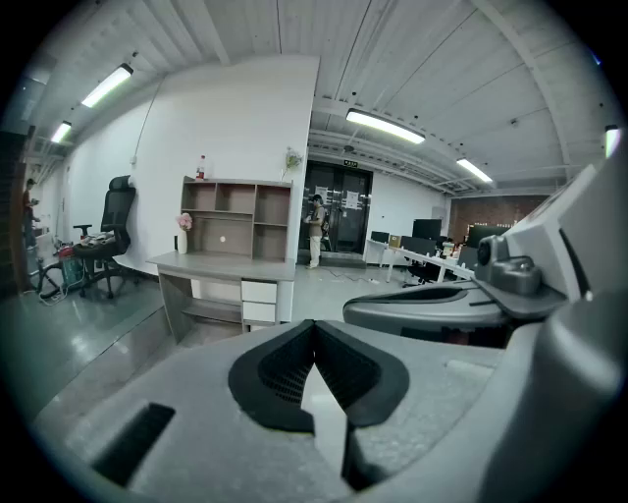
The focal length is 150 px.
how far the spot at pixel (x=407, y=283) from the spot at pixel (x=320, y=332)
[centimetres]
~357.8 cm

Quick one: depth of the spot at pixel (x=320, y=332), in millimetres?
That's 94 mm.

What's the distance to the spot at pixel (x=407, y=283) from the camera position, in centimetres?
Looks like 293.6 cm.

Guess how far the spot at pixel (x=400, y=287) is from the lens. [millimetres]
Roughly 2709 mm.

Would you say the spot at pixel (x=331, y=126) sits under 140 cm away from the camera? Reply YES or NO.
NO

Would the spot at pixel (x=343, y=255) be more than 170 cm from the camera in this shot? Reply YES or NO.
YES

